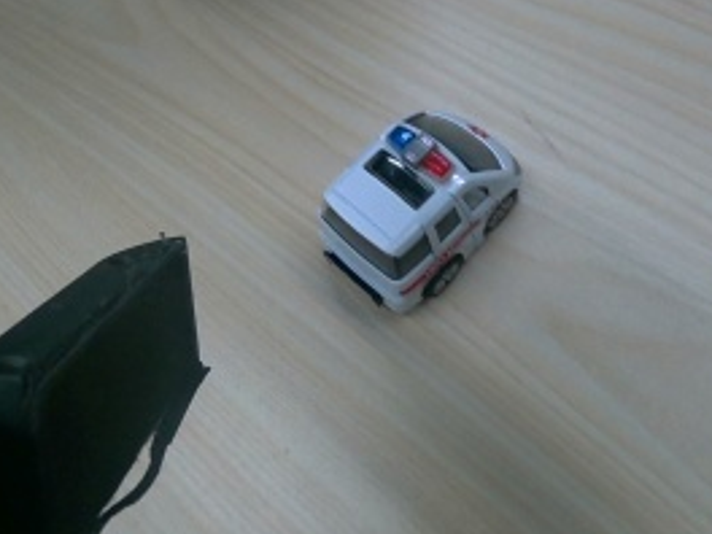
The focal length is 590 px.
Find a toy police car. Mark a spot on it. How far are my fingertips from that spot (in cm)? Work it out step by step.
Where the fingertips would meet: pixel (458, 252), depth ≈ 11.2 cm
Toy police car: pixel (419, 209), depth ≈ 15.7 cm
Forward = object depth - fingertip depth = 15.7 - 11.2 = 4.5 cm
Right of the fingertips ≈ -0.7 cm
Down from the fingertips ≈ -0.9 cm
Total distance = √(forward² + right² + down²) = √(4.5² + (-0.7)² + (-0.9)²) = 4.6 cm
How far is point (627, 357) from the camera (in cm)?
17.2
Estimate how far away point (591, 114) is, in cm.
20.5
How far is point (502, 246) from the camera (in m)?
0.190
